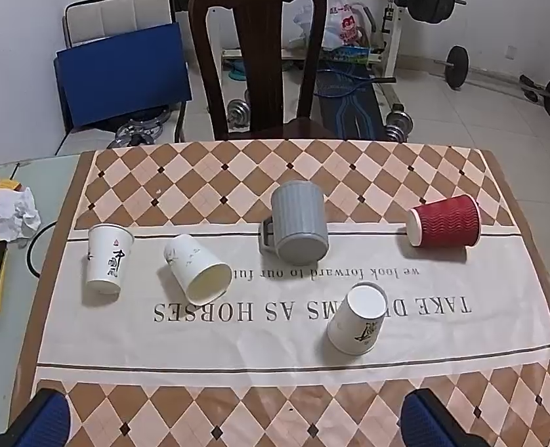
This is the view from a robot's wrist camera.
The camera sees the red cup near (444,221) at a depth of 61.7 centimeters.
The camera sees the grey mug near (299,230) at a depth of 57.6 centimeters.
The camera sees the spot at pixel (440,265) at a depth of 64.2 centimeters.
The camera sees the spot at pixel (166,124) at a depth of 136.1 centimeters.
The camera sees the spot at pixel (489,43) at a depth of 242.4 centimeters.
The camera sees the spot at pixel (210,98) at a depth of 125.7 centimeters.
